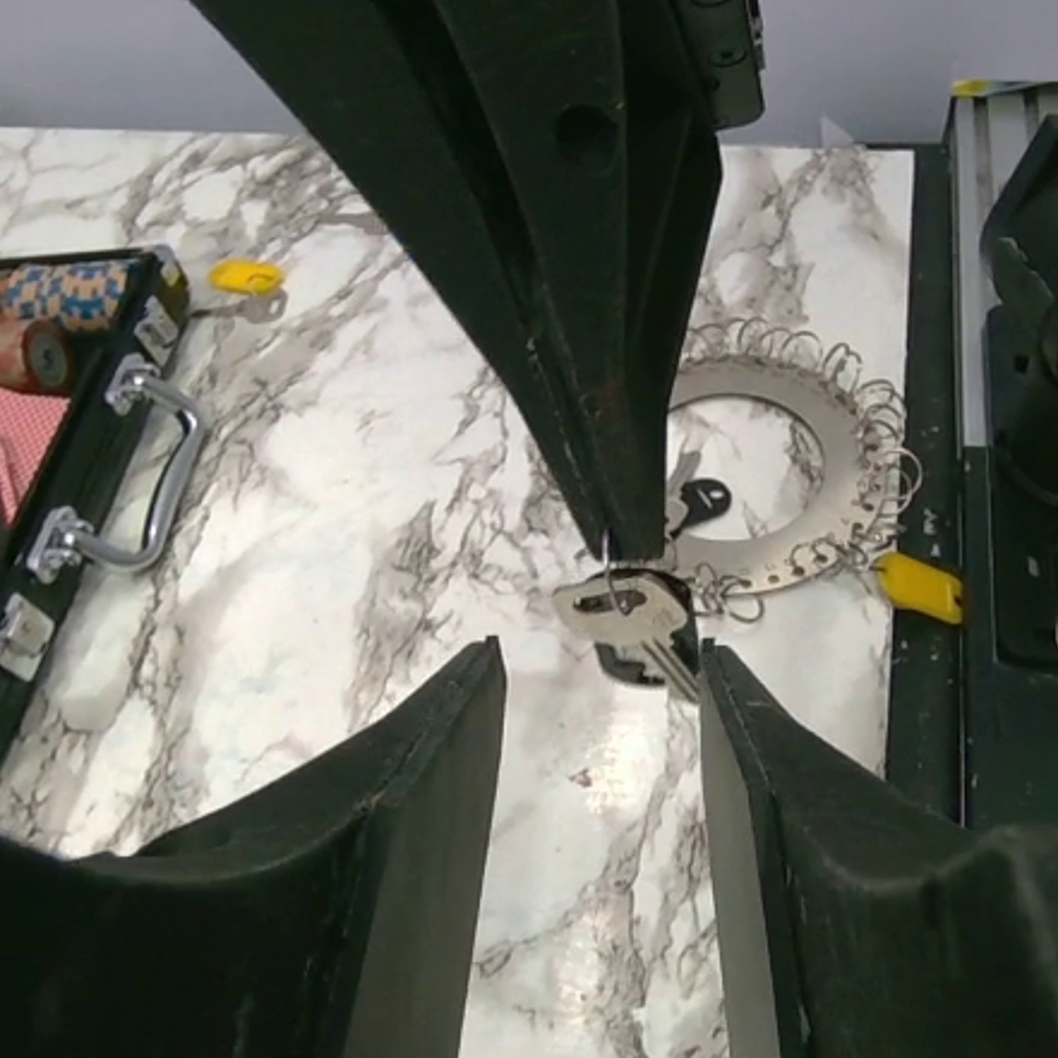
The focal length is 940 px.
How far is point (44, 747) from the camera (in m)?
0.372
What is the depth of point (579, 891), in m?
0.323
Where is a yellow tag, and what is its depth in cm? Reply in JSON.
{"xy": [245, 277], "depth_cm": 53.2}
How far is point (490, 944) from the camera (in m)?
0.314
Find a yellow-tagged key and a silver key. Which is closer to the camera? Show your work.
Yellow-tagged key: at (924, 588), depth ≈ 38.3 cm
Silver key: at (641, 622), depth ≈ 17.6 cm
Compare the depths: 17.6 < 38.3
Closer to the camera: silver key
